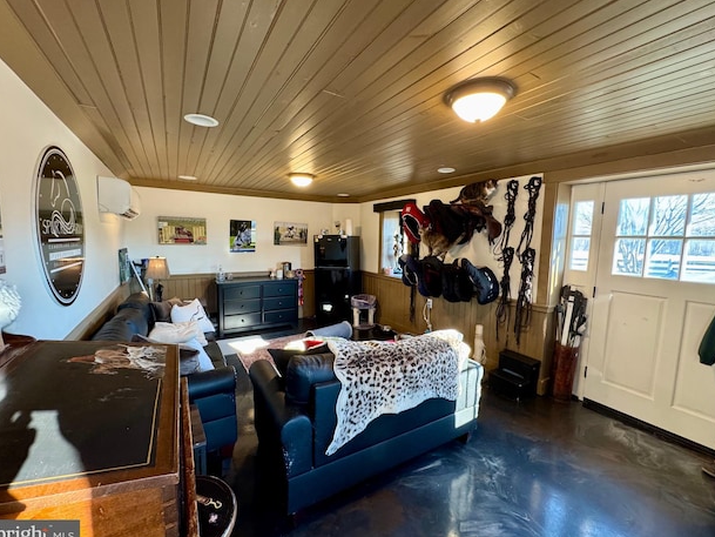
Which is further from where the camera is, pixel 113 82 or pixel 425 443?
pixel 425 443

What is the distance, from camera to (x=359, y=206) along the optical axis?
19.2ft

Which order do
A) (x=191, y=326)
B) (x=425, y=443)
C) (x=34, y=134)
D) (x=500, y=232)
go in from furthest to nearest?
(x=500, y=232) > (x=191, y=326) > (x=425, y=443) > (x=34, y=134)

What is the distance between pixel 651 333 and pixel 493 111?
238cm

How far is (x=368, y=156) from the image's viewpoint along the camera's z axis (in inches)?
116

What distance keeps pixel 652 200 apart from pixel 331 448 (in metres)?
3.03

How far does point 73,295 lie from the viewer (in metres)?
2.14

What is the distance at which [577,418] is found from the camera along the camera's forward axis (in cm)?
278

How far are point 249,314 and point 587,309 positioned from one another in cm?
431

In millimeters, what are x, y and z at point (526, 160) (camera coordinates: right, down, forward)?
(1610, -1025, 3032)

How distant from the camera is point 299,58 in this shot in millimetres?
1347

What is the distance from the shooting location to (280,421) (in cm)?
167

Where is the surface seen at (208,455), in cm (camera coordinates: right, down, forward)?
(-93, 117, 204)

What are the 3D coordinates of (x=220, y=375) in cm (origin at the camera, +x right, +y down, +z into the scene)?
(-85, 66, 202)

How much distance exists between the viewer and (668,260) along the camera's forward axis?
2472 mm

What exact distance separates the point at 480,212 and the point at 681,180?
156cm

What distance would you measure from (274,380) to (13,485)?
1529mm

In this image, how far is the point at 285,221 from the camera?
5.55 metres

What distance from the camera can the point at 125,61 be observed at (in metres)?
1.41

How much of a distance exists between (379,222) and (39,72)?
4217 millimetres

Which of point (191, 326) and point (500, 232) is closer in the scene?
point (191, 326)

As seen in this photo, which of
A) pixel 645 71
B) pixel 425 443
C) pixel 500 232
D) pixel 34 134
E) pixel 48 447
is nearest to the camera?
pixel 48 447

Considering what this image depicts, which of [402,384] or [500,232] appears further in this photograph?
[500,232]
